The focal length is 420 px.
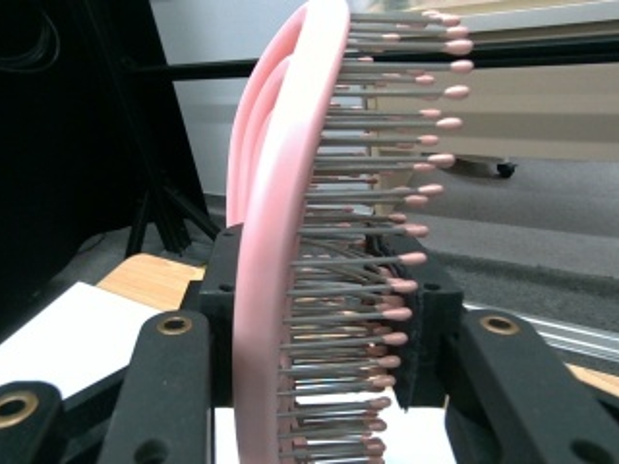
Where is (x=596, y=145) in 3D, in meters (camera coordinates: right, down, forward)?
(0.757, -0.228, 1.174)

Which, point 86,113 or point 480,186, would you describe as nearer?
point 86,113

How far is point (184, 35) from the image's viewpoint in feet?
4.275

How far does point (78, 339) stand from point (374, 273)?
477mm

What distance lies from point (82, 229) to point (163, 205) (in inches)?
12.32

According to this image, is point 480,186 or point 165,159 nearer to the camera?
point 165,159

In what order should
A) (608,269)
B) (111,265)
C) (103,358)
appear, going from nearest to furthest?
(103,358), (608,269), (111,265)

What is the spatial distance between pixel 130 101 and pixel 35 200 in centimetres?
44.9

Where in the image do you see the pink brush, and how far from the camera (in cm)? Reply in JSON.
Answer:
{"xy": [281, 242], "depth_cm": 6.4}

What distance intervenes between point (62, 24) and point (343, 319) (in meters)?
1.535

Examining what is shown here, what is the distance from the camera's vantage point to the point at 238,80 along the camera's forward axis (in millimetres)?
1434

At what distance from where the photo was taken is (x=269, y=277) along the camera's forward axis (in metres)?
0.065

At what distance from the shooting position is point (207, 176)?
1742mm

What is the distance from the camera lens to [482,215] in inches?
63.41

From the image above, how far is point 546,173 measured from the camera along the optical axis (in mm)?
1785

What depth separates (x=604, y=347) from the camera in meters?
1.089

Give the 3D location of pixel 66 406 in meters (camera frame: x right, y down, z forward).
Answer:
(-0.037, 0.026, 0.060)

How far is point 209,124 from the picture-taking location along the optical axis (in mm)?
1590
